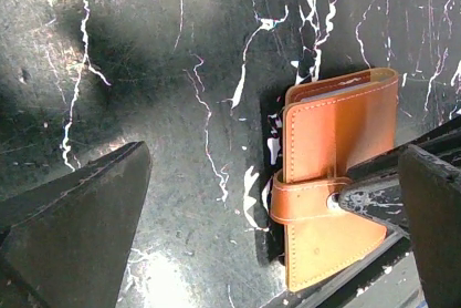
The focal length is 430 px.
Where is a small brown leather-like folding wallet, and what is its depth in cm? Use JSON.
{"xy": [338, 120], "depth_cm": 20.6}
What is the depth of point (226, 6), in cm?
17.6
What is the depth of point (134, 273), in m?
0.179
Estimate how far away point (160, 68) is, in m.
0.165
